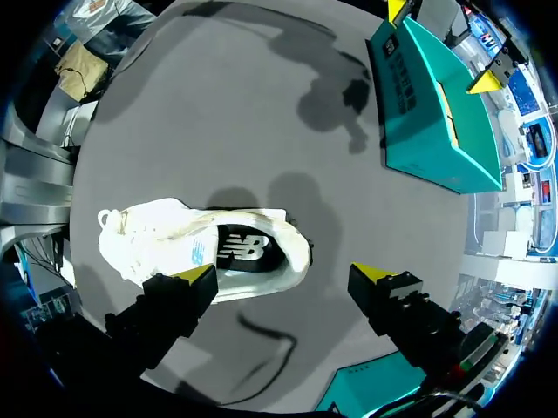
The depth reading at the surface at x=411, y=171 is 26.6 centimeters.
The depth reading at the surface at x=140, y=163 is 22.4 centimeters.
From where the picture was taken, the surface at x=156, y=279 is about 6.6 centimeters away.
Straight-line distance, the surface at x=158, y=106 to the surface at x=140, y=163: 10.2 centimeters.
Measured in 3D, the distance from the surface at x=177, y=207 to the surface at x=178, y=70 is 26.0 centimeters.
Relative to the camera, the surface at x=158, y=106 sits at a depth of 23.2 centimeters.
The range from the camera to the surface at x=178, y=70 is 23.9 centimeters.
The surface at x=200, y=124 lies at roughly 24.2 centimeters from the camera.
